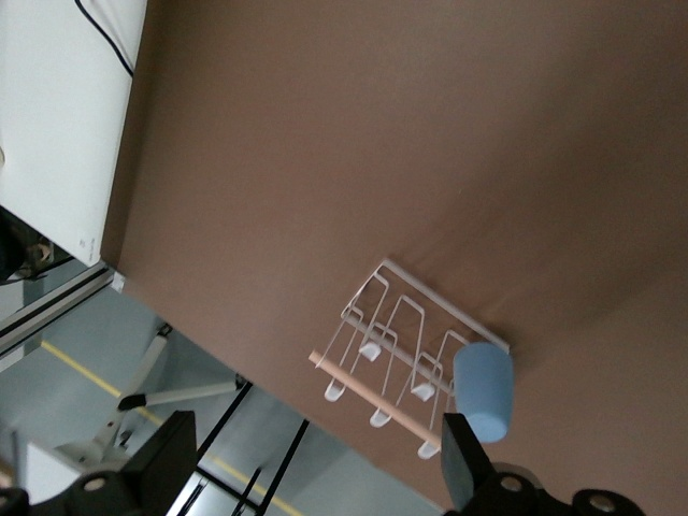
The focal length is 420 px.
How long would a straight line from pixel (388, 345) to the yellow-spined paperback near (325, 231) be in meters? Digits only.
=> No yellow-spined paperback in view.
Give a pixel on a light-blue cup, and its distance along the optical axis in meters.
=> (482, 391), 0.513 metres
